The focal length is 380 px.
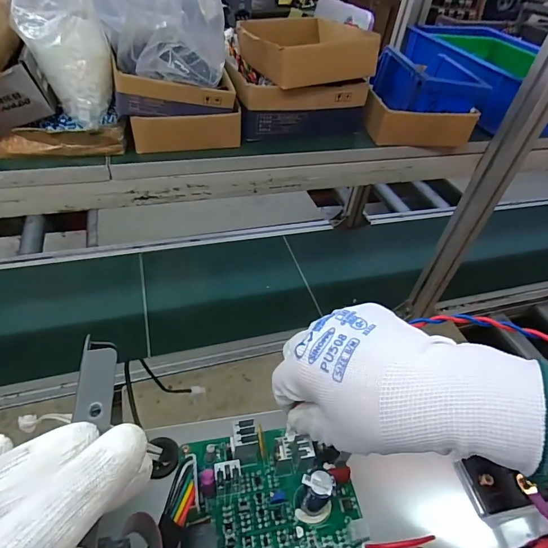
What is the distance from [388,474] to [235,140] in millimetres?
456

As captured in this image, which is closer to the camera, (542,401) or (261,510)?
(542,401)

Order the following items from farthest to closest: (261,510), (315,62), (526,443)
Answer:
1. (315,62)
2. (261,510)
3. (526,443)

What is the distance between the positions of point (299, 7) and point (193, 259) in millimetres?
2264

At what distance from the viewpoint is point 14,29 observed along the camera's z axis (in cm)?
41.4

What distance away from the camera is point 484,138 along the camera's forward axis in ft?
1.943

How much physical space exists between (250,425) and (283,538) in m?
0.072

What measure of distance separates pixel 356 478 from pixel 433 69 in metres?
0.610

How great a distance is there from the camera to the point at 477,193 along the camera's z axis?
621mm

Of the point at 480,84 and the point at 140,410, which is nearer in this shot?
the point at 480,84

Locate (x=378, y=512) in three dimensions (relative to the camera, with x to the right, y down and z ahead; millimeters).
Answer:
(123, 281, 444)

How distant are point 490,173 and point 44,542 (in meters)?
0.679

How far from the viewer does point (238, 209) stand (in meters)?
1.187

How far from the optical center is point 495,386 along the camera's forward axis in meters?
0.174

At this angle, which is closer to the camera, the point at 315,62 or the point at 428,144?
the point at 315,62

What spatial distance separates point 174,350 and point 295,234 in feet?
1.493

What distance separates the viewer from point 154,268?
2.924ft

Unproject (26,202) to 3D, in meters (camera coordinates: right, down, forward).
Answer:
(-0.288, -0.083, 0.439)

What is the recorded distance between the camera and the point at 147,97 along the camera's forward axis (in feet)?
1.371

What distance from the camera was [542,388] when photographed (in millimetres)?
166

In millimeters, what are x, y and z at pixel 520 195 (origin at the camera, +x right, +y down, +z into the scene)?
(1023, -324, 1568)

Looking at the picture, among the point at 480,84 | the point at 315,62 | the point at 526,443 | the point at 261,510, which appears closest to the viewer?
the point at 526,443

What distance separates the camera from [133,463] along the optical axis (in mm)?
122
